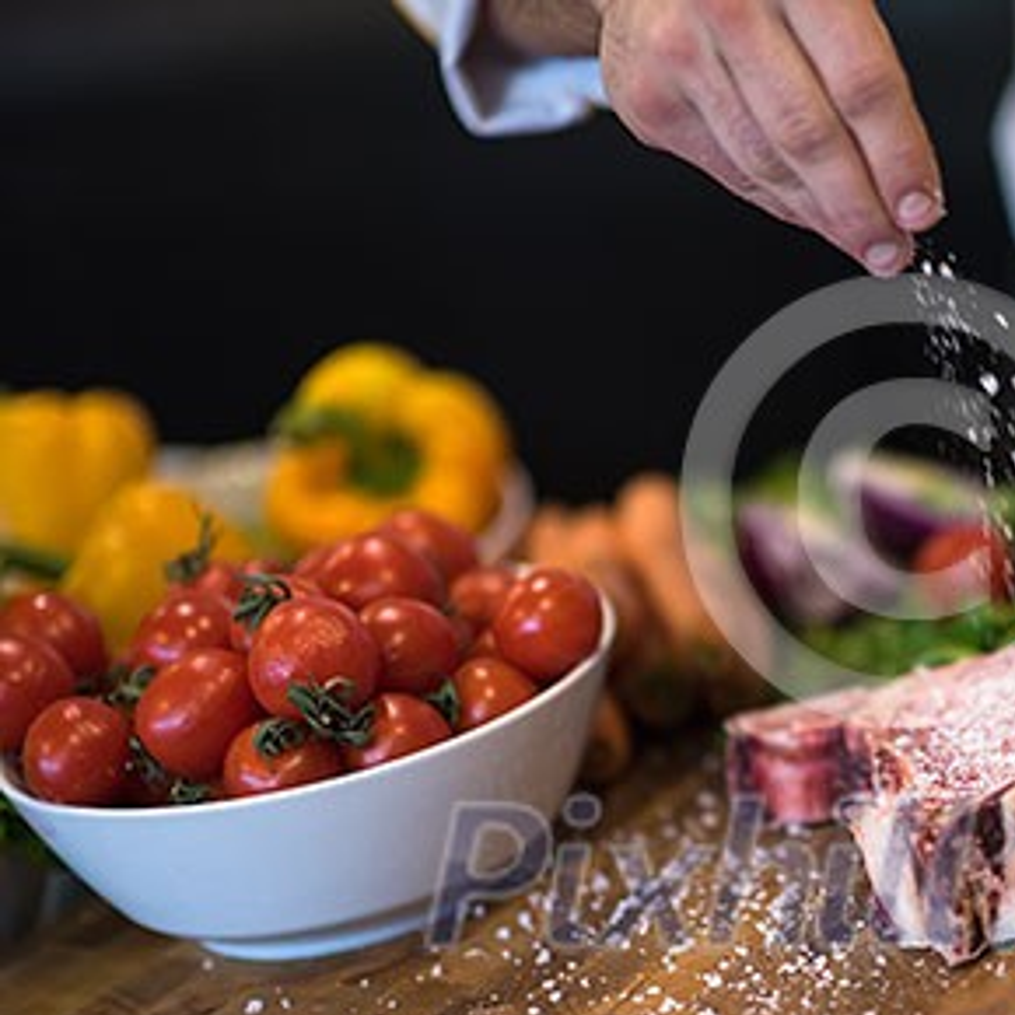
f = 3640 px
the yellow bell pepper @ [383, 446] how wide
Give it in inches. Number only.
3.7

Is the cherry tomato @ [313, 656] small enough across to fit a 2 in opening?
yes

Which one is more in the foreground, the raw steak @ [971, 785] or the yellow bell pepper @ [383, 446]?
raw steak

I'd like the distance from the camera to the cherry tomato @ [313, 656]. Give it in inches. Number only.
42.3

